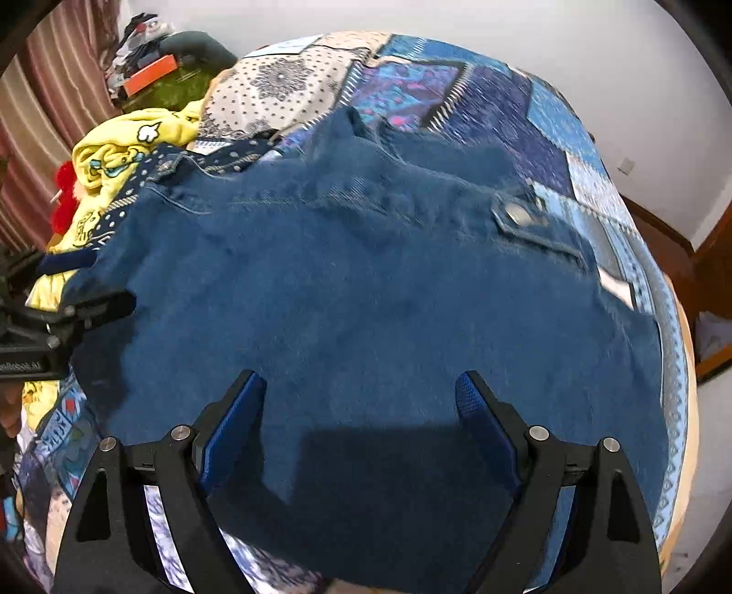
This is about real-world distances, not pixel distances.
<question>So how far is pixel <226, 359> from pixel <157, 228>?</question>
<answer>13.5 centimeters</answer>
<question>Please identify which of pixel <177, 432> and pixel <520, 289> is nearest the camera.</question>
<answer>pixel <177, 432></answer>
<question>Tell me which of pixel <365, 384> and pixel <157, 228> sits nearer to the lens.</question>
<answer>pixel <365, 384></answer>
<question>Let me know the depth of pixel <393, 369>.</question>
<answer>13.3 centimeters</answer>
